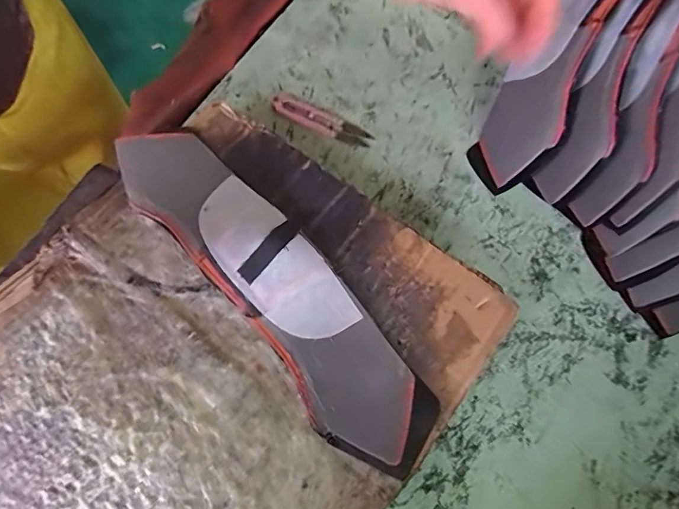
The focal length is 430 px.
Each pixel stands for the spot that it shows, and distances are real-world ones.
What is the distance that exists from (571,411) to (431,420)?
11.9cm

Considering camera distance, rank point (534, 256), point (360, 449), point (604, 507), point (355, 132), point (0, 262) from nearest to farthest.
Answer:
1. point (360, 449)
2. point (604, 507)
3. point (534, 256)
4. point (355, 132)
5. point (0, 262)

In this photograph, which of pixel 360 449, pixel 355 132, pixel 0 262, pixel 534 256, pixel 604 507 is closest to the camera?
pixel 360 449

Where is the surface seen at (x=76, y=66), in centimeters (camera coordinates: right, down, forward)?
(-28.1, -20.1, 46.5)

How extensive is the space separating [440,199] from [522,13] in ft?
0.505

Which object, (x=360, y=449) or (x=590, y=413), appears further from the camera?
(x=590, y=413)

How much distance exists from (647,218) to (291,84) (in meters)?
0.334

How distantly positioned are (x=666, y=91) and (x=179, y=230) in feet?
1.242

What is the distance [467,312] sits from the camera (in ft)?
1.051

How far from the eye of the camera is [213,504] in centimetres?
27.5

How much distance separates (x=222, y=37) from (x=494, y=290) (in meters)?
0.386

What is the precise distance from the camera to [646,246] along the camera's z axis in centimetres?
34.0

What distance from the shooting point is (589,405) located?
332 millimetres

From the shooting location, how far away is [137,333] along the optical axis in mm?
311

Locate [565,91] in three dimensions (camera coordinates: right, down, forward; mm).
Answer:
(181, -130, 347)

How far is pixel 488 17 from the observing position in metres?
0.277

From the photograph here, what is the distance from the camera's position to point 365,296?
1.064ft

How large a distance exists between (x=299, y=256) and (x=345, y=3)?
0.320m

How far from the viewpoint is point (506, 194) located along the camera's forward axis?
39.4cm

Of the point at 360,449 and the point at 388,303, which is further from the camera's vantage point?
the point at 388,303

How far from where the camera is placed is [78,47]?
47.2 cm

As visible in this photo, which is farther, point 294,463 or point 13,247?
point 13,247

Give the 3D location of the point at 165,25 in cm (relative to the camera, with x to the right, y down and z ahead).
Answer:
(-66.1, -87.0, 165.0)
